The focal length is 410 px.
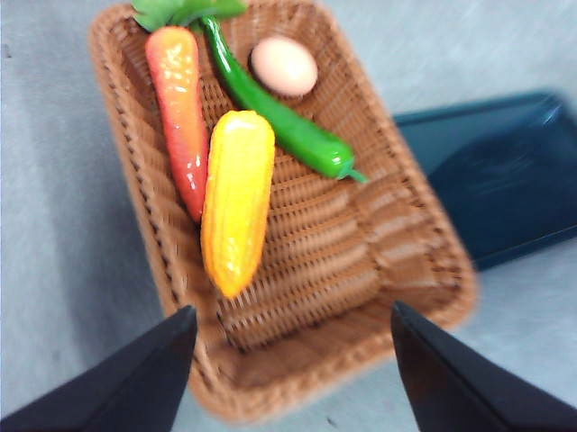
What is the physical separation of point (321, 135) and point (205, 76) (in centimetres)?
11.6

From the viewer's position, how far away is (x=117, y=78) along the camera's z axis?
0.928 ft

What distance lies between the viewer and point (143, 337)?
10.0 cm

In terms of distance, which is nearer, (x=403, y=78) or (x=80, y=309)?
(x=80, y=309)

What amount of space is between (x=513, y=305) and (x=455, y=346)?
0.998ft

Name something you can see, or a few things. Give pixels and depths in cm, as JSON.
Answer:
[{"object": "brown wicker basket", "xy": [334, 261], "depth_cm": 32.3}, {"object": "egg", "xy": [284, 66], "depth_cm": 34.7}, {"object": "orange-yellow corn", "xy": [235, 202], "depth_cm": 27.2}, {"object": "carrot", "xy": [179, 118], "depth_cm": 29.0}, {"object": "long green pepper", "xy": [279, 121], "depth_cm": 33.4}]

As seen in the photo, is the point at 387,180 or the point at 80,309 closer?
the point at 80,309

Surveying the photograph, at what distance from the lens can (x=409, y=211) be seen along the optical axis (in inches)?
12.12

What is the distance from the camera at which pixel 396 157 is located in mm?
314

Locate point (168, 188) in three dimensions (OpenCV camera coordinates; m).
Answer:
(-0.087, -0.019, 0.281)

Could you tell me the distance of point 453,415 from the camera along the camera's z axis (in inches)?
3.30

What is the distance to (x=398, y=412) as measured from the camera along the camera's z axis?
0.30 meters

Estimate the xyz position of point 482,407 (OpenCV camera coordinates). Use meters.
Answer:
(0.033, 0.034, 0.073)

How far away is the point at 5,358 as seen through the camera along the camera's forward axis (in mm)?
259

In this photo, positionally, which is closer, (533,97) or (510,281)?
(510,281)

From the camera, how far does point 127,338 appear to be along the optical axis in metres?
0.28

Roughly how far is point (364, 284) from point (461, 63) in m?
0.31

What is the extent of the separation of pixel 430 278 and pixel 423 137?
17.0 centimetres
